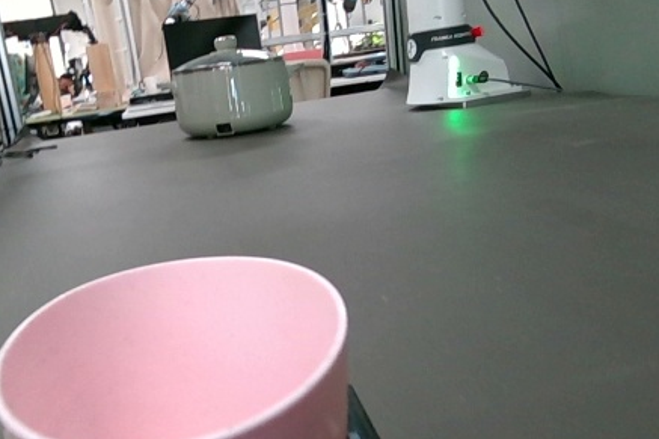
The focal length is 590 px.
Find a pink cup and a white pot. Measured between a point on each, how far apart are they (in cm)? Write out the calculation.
Pink cup: pixel (171, 397), depth ≈ 14.8 cm
White pot: pixel (231, 89), depth ≈ 113.2 cm
Offset across the image ≈ 29.0 cm
Depth offset = 113.2 - 14.8 = 98.4 cm
Total distance = √(offset across the image² + depth offset²) = √(29.0² + 98.4²) = 102.6 cm
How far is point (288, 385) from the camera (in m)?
0.136
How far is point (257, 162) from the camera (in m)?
0.815
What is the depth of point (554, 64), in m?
1.065
